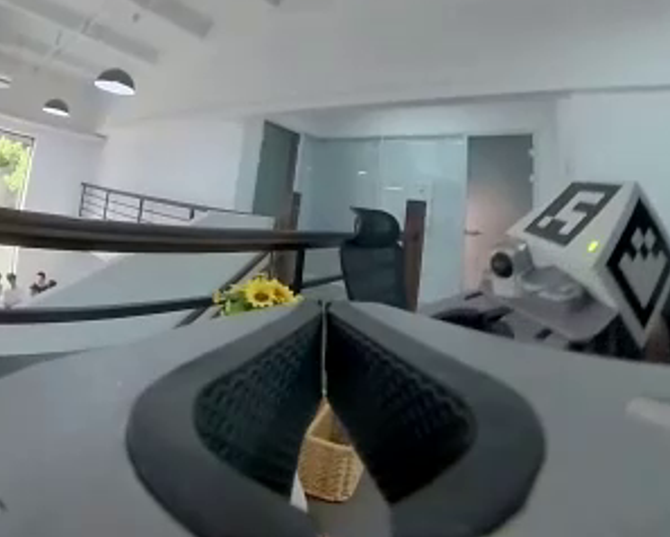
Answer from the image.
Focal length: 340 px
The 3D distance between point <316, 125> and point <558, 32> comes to 3.47 meters.
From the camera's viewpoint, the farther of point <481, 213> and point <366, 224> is point <481, 213>.
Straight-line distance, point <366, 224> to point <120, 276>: 1.85 meters.
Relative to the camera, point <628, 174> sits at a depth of 1.99 meters.
